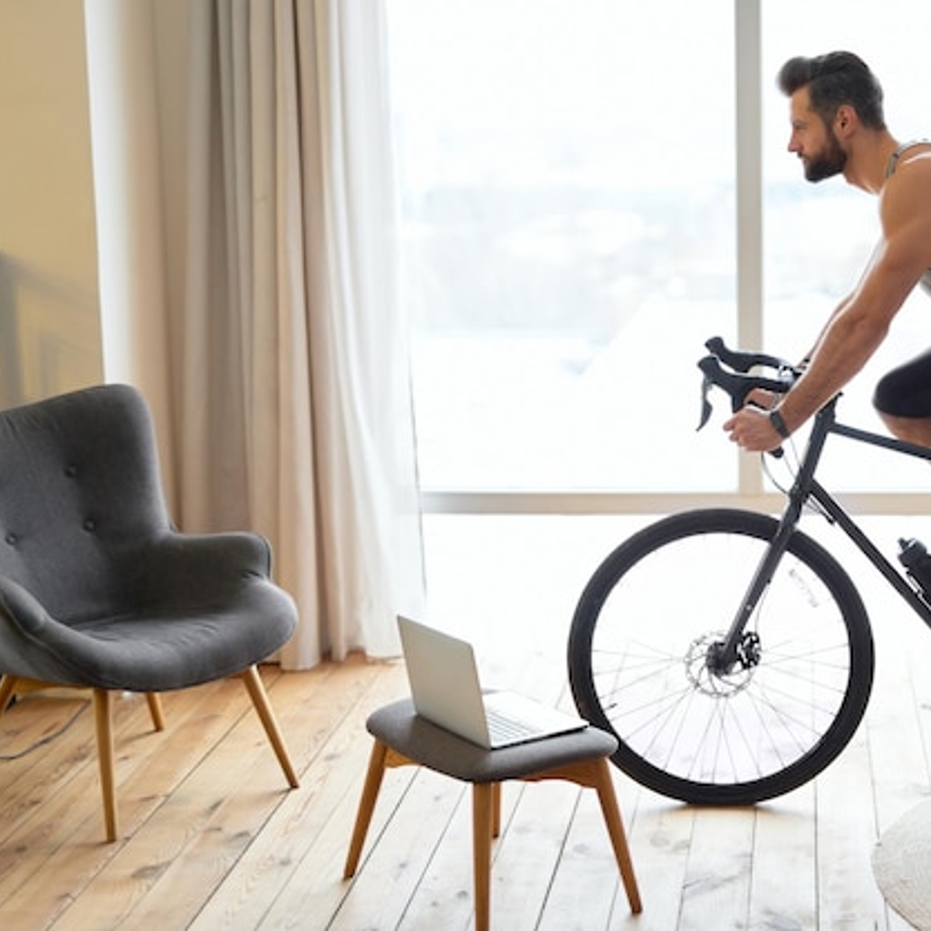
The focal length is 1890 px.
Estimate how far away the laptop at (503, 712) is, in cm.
319.5
